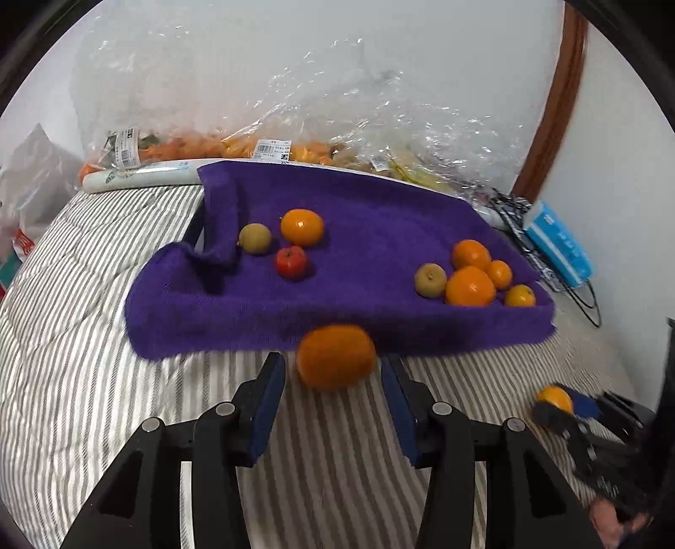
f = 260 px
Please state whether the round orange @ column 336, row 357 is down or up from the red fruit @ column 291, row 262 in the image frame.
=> down
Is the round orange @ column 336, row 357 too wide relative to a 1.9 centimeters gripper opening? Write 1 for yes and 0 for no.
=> 1
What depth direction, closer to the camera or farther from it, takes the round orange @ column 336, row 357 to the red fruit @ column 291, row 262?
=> farther
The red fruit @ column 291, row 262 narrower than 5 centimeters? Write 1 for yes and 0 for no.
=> 1
